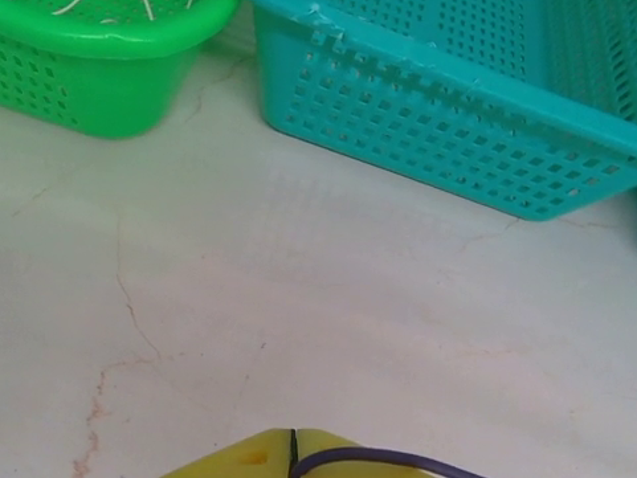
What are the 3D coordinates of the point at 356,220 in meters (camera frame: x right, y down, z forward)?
(0.022, -0.010, 0.300)

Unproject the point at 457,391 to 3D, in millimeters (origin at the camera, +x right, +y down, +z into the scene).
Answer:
(69, 76, 260)

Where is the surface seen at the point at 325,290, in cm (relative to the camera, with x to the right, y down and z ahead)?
(0.3, 2.7, 27.0)

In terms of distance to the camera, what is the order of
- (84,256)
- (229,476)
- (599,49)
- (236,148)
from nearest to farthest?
1. (229,476)
2. (84,256)
3. (236,148)
4. (599,49)

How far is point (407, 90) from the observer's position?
0.246 meters

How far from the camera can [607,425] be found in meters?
0.273

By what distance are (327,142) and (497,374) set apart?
0.158 metres

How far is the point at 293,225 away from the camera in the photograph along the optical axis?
0.941 ft

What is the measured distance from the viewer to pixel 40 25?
7.42 inches

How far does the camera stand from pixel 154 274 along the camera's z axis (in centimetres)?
24.9

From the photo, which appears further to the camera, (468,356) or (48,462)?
(468,356)

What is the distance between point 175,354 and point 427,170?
176 mm

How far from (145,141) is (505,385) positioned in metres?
0.234

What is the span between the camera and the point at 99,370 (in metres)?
0.219

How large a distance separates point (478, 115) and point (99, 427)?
21.8cm

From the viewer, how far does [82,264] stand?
9.54 inches

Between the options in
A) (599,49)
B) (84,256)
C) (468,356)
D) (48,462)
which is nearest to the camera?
(48,462)

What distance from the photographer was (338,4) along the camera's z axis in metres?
0.398

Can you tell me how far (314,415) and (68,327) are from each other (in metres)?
0.118

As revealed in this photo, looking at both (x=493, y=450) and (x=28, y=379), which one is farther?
(x=493, y=450)

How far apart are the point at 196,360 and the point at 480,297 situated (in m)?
0.160

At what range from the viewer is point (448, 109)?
0.826 ft

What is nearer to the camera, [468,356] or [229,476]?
[229,476]
